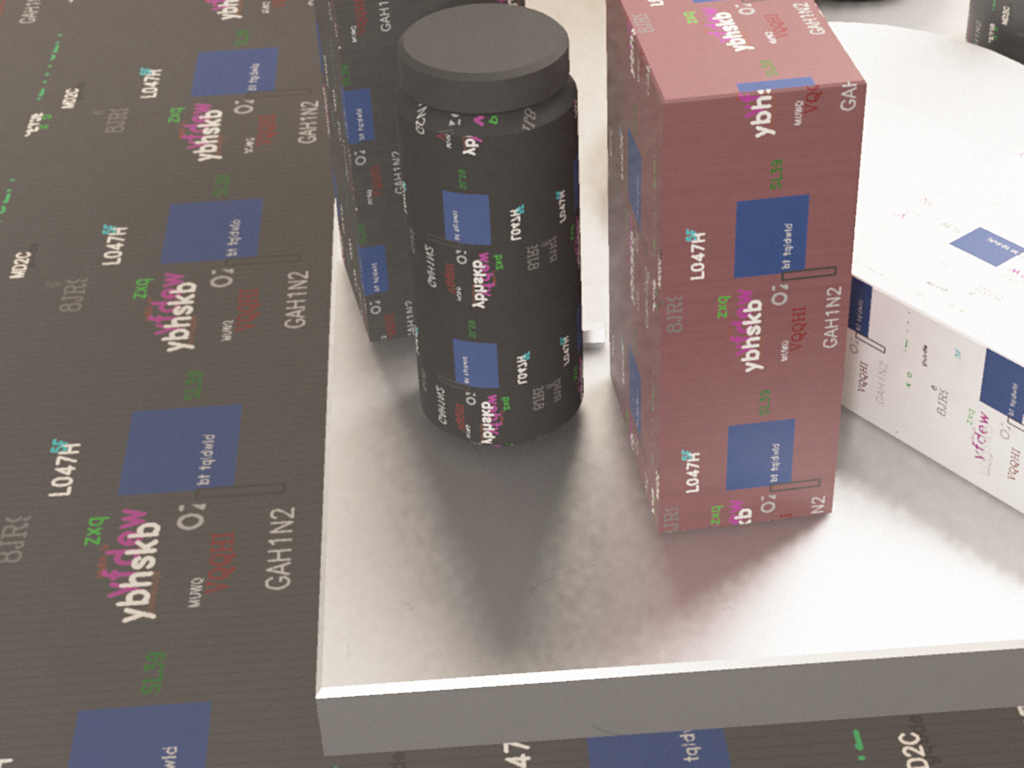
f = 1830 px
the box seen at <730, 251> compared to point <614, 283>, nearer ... box seen at <730, 251>
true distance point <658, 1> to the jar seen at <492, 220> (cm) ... 8.7
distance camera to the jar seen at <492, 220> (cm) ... 59.4
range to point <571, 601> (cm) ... 58.9
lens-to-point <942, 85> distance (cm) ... 84.5
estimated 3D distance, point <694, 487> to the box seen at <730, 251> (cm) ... 9.1
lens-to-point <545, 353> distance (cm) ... 63.1
